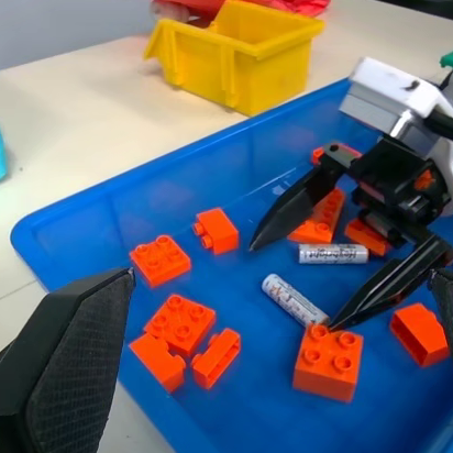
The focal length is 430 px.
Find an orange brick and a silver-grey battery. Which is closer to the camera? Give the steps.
Orange brick: at (327, 369), depth ≈ 21.7 cm
Silver-grey battery: at (276, 287), depth ≈ 26.4 cm
Compare the depths: 21.7 < 26.4
Answer: orange brick
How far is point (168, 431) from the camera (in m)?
0.156
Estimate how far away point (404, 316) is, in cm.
24.4
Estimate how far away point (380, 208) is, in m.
0.273
